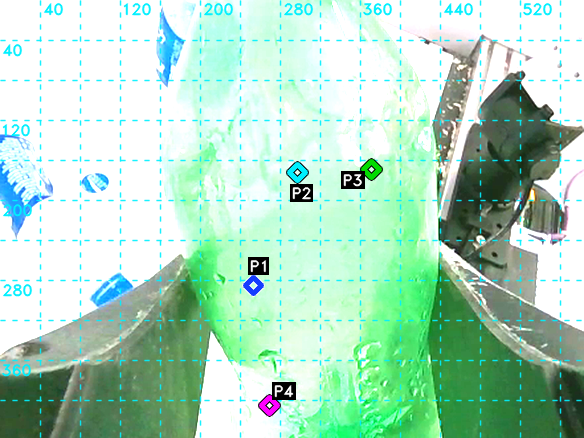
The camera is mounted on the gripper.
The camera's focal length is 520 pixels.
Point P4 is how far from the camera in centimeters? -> About 12.7 cm
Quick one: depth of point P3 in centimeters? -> About 9.9 cm
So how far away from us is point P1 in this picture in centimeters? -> About 10.9 cm
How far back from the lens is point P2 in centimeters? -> About 9.7 cm
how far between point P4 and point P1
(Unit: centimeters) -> About 3.6 cm
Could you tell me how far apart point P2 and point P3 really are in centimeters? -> About 1.5 cm
